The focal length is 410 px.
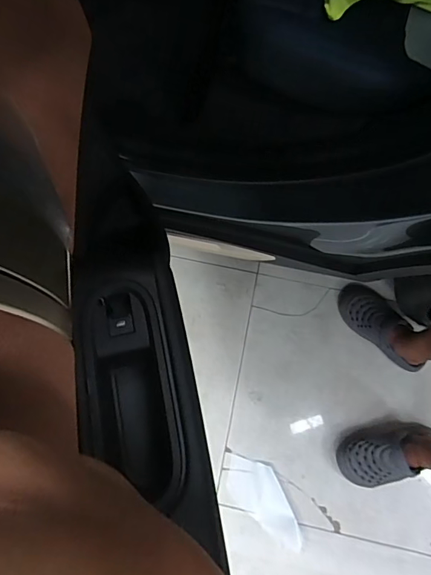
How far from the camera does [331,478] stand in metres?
1.145

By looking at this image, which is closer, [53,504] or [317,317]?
[53,504]

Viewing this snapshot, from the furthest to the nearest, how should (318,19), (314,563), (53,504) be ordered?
(314,563), (318,19), (53,504)

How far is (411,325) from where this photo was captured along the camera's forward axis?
1.116 m

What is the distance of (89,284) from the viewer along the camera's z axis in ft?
1.139

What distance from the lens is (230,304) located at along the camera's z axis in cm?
121.0

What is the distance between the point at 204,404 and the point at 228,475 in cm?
18.1

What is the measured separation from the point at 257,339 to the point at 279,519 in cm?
42.7

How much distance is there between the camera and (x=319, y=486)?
114.4 cm

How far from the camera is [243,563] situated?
1.104 meters

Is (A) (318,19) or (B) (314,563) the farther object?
(B) (314,563)

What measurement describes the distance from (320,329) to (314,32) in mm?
791

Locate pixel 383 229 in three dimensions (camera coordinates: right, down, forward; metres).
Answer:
(0.284, -0.102, 0.683)

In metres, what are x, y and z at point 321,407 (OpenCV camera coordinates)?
(0.289, 0.307, 1.174)

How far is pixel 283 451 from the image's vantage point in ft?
3.776

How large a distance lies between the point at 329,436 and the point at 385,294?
0.417 metres

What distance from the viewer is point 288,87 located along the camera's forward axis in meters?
0.737

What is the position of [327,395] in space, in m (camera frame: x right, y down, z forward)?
(0.307, 0.279, 1.177)

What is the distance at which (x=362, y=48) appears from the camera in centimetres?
63.7

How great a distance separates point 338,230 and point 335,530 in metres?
0.790

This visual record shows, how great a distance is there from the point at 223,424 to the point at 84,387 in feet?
2.871

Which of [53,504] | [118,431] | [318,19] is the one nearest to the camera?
[53,504]

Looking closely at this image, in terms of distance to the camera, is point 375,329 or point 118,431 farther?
point 375,329
